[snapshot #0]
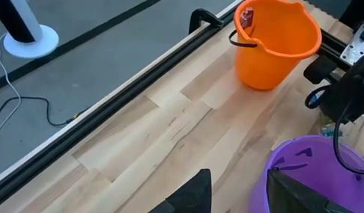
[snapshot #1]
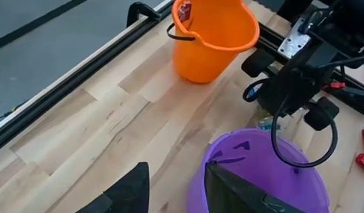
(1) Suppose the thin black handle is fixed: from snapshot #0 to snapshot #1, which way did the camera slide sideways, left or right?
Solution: Right
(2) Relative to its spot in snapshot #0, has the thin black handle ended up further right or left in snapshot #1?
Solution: Left
